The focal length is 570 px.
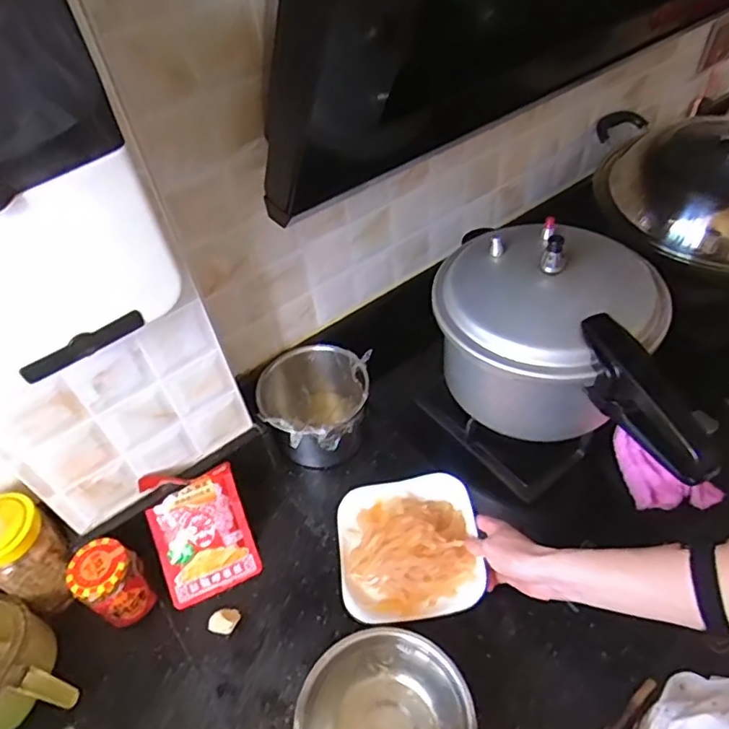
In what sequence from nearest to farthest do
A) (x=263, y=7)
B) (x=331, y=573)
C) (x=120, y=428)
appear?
(x=263, y=7) → (x=120, y=428) → (x=331, y=573)

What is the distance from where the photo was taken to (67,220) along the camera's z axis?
1.362ft

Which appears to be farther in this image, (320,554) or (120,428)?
(320,554)

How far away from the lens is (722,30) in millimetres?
1168

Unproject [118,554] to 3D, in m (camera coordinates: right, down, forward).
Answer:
(-0.280, 0.216, 0.649)

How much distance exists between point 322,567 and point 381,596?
3.45 inches

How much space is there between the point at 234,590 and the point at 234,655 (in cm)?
7.9

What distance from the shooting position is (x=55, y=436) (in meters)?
0.589

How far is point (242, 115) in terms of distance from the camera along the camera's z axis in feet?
1.993

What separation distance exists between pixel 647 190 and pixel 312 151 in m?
0.519

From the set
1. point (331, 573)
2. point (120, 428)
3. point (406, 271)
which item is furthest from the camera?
point (406, 271)

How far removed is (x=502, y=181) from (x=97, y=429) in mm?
730

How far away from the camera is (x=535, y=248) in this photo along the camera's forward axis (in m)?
0.706

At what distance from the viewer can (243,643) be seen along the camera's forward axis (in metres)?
0.678

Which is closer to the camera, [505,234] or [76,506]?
[76,506]

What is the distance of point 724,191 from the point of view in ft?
2.758

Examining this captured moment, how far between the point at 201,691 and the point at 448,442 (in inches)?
16.91

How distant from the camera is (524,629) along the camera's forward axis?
654 mm

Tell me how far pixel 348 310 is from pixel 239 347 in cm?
18.6

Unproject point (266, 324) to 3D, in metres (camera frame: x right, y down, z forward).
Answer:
(-0.138, -0.056, 0.804)

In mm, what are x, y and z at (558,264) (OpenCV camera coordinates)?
(219, -113, 646)

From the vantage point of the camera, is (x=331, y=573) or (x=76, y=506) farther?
(x=331, y=573)

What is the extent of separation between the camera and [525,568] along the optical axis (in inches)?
23.40
